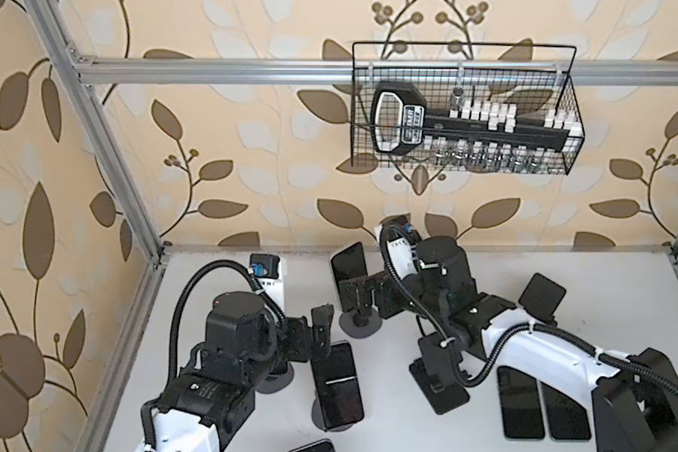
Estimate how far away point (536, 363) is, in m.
0.63
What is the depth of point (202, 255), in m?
1.23
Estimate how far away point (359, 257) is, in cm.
100.1
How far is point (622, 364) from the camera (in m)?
0.57
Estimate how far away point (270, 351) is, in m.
0.64
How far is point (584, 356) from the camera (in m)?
0.60
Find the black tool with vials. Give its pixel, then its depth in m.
(475, 132), 0.856 m
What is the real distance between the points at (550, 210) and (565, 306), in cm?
27.9
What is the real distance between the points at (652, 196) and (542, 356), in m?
0.72
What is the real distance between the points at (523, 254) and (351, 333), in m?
0.43
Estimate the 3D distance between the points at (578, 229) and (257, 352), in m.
0.86
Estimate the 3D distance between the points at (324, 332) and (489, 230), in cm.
63.3
